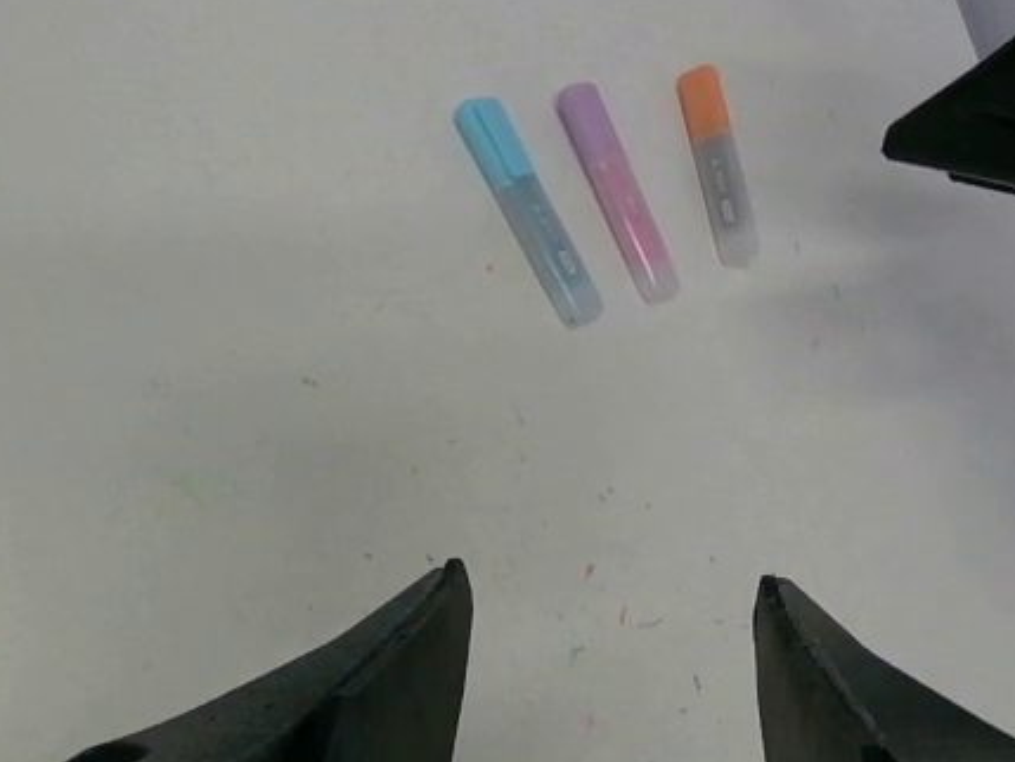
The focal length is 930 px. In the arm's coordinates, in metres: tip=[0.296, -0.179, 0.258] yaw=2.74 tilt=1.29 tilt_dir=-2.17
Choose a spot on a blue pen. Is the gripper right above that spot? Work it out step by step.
Blue pen: pixel (481, 121)
Spot straight below the gripper: (263, 715)
Error right in the image: about 0.053 m
Error up in the image: about 0.278 m
Image right, in the arm's axes = (cos(yaw), sin(yaw)) = (cos(2.74), sin(2.74)) = (-0.920, 0.391)
Image up, in the arm's axes = (-sin(yaw), cos(yaw)) = (-0.391, -0.920)
Move = error right * image right + error up * image up = 0.053 * (-0.920, 0.391) + 0.278 * (-0.391, -0.920) = (-0.157, -0.235) m
Goal = tip + move = (0.296, -0.179) + (-0.157, -0.235) = (0.139, -0.414) m
Length of the move = sqrt((-0.157)^2 + (-0.235)^2) = 0.283 m
Lined up (within 0.02 m)? 0.283 >= 0.02, so no
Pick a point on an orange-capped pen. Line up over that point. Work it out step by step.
Orange-capped pen: pixel (703, 100)
Spot straight below the gripper: (263, 715)
Error right in the image: about 0.181 m
Error up in the image: about 0.353 m
Image right, in the arm's axes = (cos(yaw), sin(yaw)) = (cos(2.74), sin(2.74)) = (-0.920, 0.391)
Image up, in the arm's axes = (-sin(yaw), cos(yaw)) = (-0.391, -0.920)
Move = error right * image right + error up * image up = 0.181 * (-0.920, 0.391) + 0.353 * (-0.391, -0.920) = (-0.305, -0.254) m
Goal = tip + move = (0.296, -0.179) + (-0.305, -0.254) = (-0.009, -0.433) m
Length of the move = sqrt((-0.305)^2 + (-0.254)^2) = 0.397 m
Lined up to begin with (within 0.02 m)? 0.397 >= 0.02, so no
